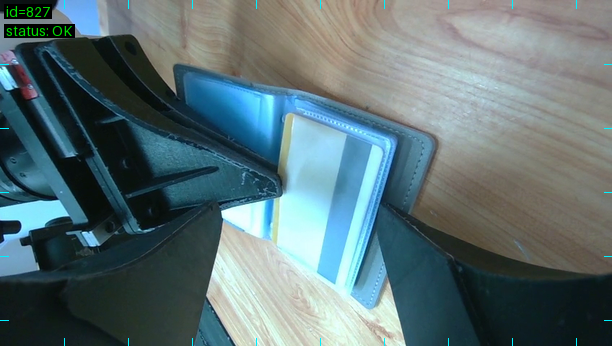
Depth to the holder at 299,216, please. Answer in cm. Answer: 17.2 cm.
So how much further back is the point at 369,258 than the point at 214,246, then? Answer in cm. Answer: 3.0 cm.
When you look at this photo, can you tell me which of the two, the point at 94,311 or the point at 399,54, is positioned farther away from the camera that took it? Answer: The point at 399,54.
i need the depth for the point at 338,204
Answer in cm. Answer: 15.3 cm.
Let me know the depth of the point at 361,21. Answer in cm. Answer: 14.1 cm.
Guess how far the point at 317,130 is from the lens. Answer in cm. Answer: 14.9 cm.
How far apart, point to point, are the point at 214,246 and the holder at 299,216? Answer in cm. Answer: 5.5 cm.
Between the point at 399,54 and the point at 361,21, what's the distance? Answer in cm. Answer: 2.6 cm.
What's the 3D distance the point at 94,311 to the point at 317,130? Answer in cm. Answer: 11.3 cm.
